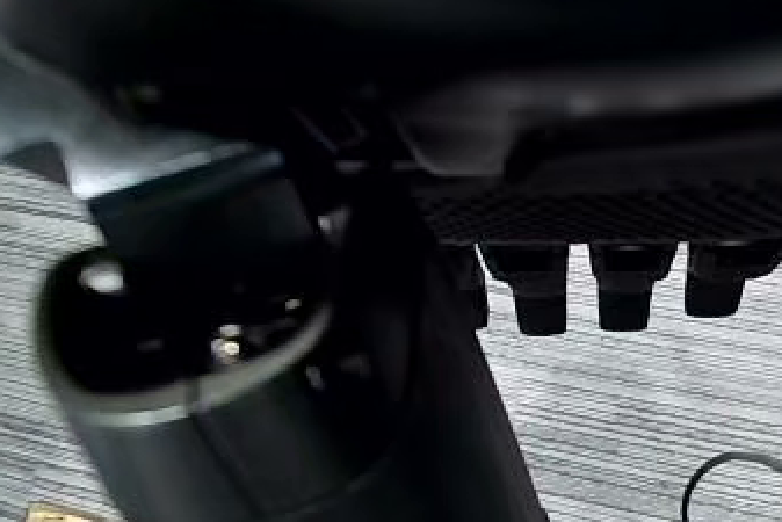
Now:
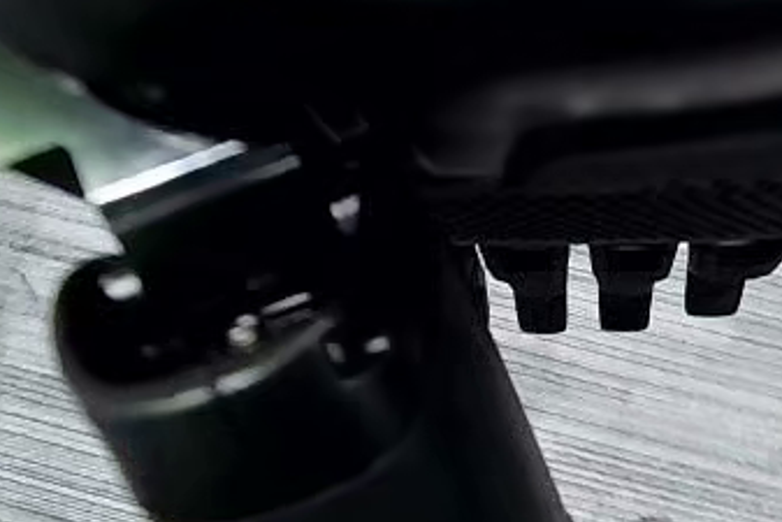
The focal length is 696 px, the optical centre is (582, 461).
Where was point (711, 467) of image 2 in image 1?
[772, 418]
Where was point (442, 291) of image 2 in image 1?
on the gripper
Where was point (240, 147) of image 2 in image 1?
on the gripper
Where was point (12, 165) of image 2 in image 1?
on the gripper
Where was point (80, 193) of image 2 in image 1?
on the gripper
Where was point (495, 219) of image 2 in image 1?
on the gripper
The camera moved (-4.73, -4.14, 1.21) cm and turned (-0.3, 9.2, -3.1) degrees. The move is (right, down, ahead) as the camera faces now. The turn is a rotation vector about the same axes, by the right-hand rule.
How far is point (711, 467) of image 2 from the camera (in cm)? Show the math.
Match in image 1: (772, 418)
Lens distortion: small
Without the rotation = (772, 418) rotated by (0.3, -9.2, 3.1) degrees = (658, 423)
Disparity in x = 658 − 711 = -53 px
Pixels from centre = 658 − 582 = 76 px
Depth = (focal length × move right − pixels from centre × move ahead) ÷ disparity = (696 × (-4.73) − 76 × 1.21) ÷ (-53) = (-3292.08 − 91.96) ÷ (-53) = -3384.04 ÷ (-53) = 63.8 cm
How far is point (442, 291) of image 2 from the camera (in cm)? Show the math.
Match in image 1: it moves with the camera, so can't triangulate
Depth ≈ 5.7 cm
